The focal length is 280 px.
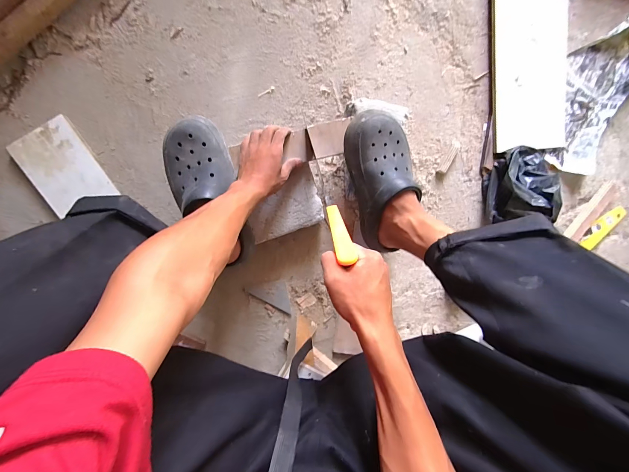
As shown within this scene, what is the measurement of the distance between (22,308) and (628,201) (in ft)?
3.699

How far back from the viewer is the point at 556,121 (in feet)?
2.132

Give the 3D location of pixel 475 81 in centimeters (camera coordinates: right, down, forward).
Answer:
(36.5, -35.2, 62.7)

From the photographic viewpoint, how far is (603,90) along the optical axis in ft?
2.093

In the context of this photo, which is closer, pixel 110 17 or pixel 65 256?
pixel 65 256

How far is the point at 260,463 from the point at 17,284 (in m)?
0.276

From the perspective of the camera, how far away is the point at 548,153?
0.655 metres

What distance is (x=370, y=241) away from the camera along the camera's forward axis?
1.839 feet

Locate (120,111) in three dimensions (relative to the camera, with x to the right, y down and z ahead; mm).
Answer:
(-413, -264, 588)

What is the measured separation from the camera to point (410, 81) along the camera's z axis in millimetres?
618

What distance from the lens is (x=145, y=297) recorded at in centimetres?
22.2

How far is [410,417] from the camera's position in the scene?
259 mm

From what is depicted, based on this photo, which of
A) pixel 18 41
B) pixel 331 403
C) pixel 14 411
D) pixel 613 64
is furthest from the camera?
pixel 613 64

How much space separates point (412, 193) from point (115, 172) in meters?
0.623

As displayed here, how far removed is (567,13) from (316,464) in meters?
0.979

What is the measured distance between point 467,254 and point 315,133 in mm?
340

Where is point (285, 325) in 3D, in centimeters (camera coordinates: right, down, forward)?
(-7.2, 22.0, 67.6)

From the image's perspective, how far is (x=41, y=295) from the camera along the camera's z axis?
0.219 metres

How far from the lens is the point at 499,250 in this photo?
35.4 cm

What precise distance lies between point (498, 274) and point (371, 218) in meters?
0.236

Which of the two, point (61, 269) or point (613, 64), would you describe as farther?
point (613, 64)

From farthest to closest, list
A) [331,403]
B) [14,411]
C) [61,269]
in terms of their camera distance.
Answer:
[331,403] > [61,269] > [14,411]
